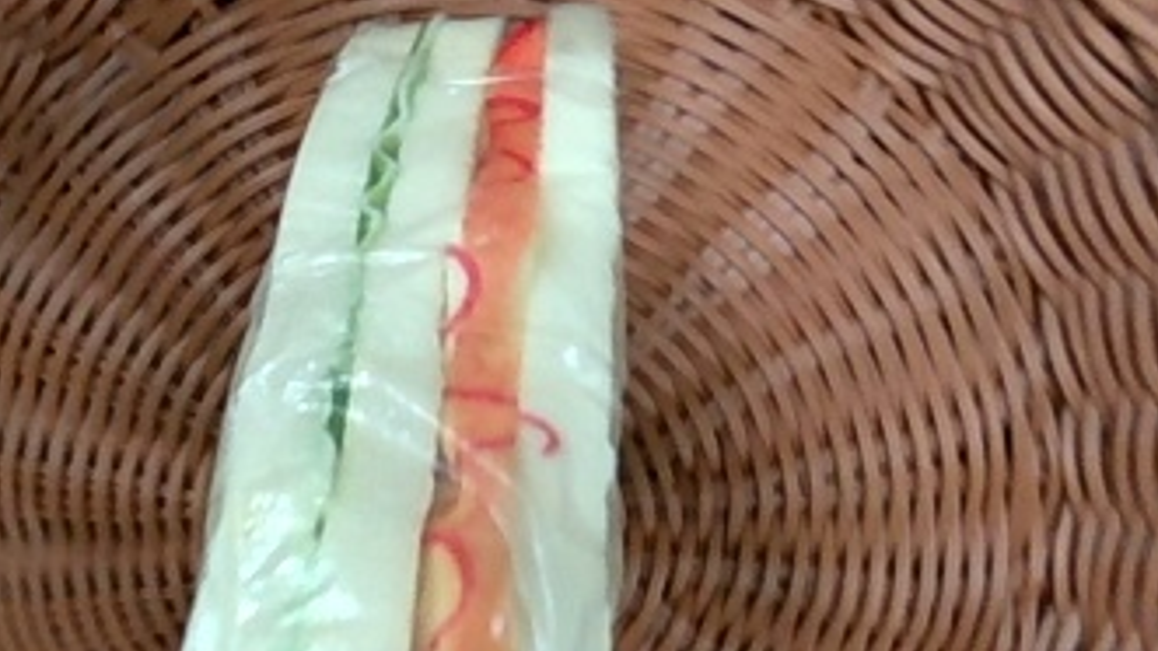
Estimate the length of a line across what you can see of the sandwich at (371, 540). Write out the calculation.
True size ≈ 5.2 cm
Edge pixels: (204, 543), (617, 536)
Size in the image = sqrt((617 - 204)^2 + (543 - 536)^2) = 413 px
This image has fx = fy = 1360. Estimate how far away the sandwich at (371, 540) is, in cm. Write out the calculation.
Distance = focal length * true size / size in the image = 1360 * 5.2 / 413 = 17.1 cm
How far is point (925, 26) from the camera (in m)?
0.23
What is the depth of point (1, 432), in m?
0.26
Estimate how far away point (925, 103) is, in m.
0.24
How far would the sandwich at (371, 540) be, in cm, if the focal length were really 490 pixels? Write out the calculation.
Distance = focal length * true size / size in the image = 490 * 5.2 / 413 = 6.2 cm
